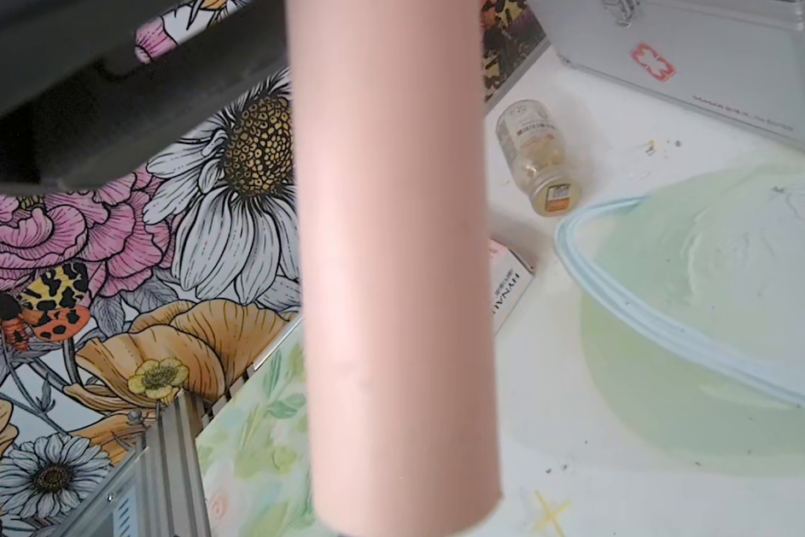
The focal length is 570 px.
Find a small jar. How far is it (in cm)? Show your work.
Position in the image: (530, 138)
Endpoints: (515, 103), (560, 214)
Size in the image = √((560 - 515)² + (214 - 103)²) = 120 px
Physical size ≈ 9.6 cm
Depth = focal length · physical size / size in the image = 570 · 9.6 / 120 = 45.6 cm
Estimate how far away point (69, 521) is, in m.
0.67
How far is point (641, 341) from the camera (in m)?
0.38
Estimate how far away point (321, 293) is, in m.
0.07
